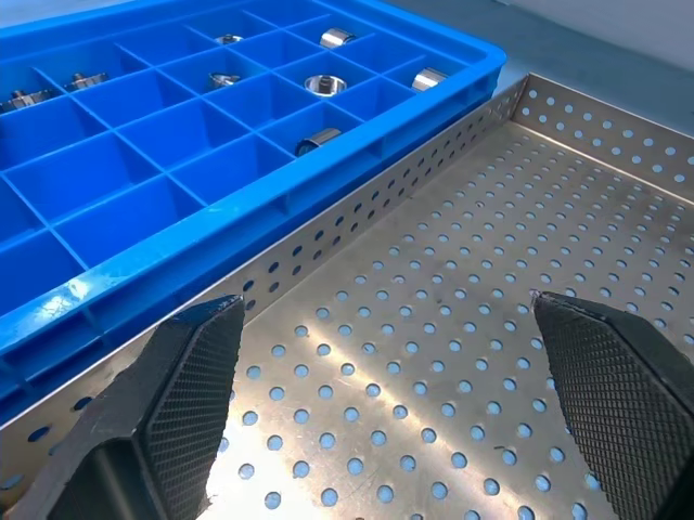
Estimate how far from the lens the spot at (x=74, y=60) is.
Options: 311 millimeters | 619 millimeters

311 millimeters

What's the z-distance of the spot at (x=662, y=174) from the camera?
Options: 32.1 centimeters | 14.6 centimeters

32.1 centimeters

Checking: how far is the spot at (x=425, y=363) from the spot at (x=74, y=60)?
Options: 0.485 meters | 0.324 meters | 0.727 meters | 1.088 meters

0.324 meters

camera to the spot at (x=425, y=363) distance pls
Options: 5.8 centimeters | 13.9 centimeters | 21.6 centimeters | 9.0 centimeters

21.6 centimeters

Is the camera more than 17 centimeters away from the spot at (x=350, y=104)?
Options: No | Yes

Yes

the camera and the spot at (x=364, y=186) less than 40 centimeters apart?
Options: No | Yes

Yes

